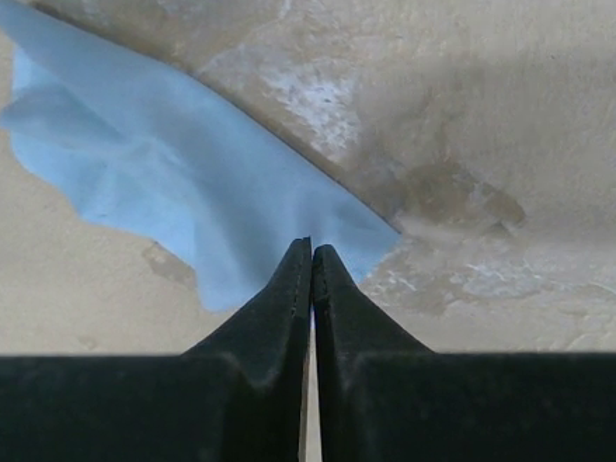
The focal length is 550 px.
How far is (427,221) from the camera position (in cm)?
16.0

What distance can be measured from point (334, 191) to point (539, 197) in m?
0.057

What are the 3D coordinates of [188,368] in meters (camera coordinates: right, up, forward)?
(-0.007, -0.008, 0.035)

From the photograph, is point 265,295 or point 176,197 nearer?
point 265,295

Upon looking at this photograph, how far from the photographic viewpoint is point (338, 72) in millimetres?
147

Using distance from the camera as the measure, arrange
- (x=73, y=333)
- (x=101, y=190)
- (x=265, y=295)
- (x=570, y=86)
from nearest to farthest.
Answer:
(x=265, y=295) < (x=570, y=86) < (x=101, y=190) < (x=73, y=333)

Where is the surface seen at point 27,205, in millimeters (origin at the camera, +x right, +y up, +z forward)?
(-103, 9, 204)

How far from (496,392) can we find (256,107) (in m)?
0.136

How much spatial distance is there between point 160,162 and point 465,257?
95 millimetres

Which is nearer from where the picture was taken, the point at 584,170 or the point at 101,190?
the point at 584,170

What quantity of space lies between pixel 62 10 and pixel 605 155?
0.520 feet

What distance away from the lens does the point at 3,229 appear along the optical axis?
214mm

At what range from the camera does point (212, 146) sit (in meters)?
0.162

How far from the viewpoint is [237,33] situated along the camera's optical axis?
0.150 meters

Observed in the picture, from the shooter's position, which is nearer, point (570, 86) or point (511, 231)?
point (570, 86)

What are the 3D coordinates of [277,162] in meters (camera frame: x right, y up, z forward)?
(-0.009, 0.020, 0.161)

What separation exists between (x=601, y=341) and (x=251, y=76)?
0.421 ft

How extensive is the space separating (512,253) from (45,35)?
151mm

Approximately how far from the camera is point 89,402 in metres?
0.033

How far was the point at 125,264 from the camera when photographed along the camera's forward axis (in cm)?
20.3

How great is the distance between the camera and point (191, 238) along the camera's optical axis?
0.184 meters

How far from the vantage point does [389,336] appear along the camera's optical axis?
0.286 ft

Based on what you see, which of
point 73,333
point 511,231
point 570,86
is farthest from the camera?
point 73,333
